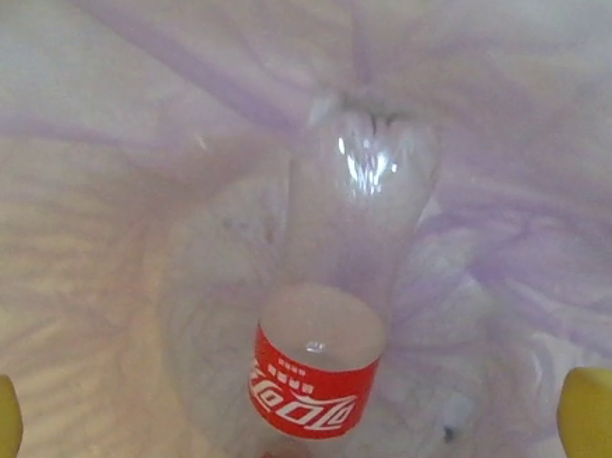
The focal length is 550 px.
### How far off are the gripper fingertips from the labelled bottle? Reply in plain English.
The distance separating the labelled bottle from the fingertips is 13.5 centimetres.

